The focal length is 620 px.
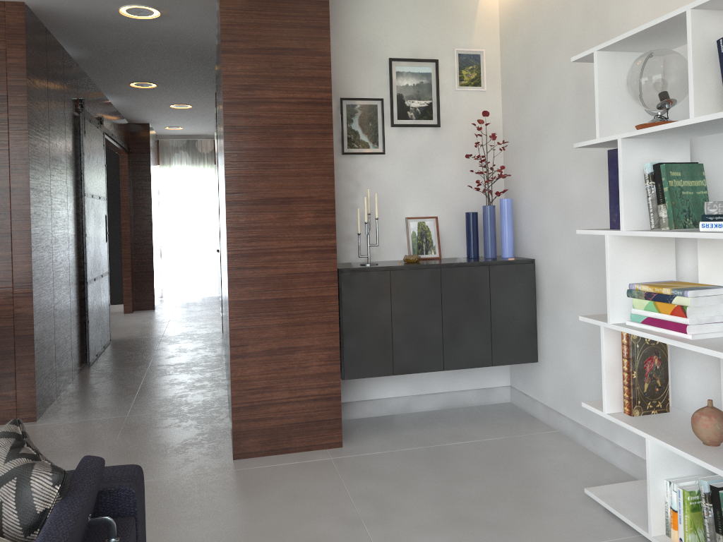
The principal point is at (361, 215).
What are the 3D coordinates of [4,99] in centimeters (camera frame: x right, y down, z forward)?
(-215, -70, 376)

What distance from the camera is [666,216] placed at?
221cm

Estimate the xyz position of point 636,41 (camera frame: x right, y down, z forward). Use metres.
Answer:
(1.02, -0.64, 2.30)

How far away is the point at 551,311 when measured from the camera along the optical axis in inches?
134

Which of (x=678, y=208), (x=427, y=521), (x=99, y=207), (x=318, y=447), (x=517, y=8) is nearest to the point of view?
(x=678, y=208)

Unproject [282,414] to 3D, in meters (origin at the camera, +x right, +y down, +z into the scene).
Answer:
(-0.40, 1.00, 3.14)

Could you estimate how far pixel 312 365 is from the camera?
318 centimetres

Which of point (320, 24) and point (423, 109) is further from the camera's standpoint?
point (423, 109)

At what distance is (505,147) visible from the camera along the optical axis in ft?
12.7

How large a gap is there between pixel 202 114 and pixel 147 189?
4.56ft

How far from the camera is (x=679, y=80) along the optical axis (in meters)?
2.14

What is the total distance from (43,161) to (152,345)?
251cm

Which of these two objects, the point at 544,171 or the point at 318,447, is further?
the point at 544,171

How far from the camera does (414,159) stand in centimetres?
377

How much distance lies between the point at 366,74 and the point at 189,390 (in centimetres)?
250

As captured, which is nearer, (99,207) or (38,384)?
(38,384)

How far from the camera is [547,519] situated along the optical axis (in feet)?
7.84

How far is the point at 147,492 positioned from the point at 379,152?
7.00 ft

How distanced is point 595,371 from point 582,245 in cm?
61

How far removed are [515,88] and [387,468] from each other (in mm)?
2252

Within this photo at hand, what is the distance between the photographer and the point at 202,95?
6768 millimetres

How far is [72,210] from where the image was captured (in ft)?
16.1

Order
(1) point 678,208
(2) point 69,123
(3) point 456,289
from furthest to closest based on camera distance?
(2) point 69,123, (3) point 456,289, (1) point 678,208
